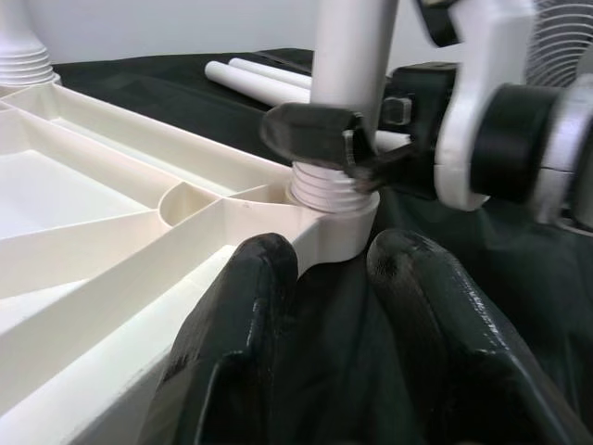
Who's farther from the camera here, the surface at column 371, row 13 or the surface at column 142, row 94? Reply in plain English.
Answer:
Of the surface at column 371, row 13 and the surface at column 142, row 94, the camera is farther from the surface at column 142, row 94.
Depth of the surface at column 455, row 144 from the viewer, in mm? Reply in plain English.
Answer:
The distance between the lens and the surface at column 455, row 144 is 144 mm.
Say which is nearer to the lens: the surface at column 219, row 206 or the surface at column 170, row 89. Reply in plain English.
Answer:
In this photo, of the surface at column 219, row 206 and the surface at column 170, row 89, the one closer to the camera is the surface at column 219, row 206.
